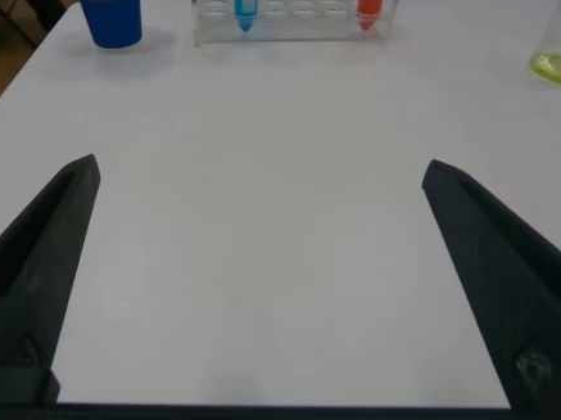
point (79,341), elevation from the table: 0 millimetres
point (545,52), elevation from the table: 25 millimetres
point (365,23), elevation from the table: 22 millimetres
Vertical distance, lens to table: 227 millimetres
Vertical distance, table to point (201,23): 20 millimetres
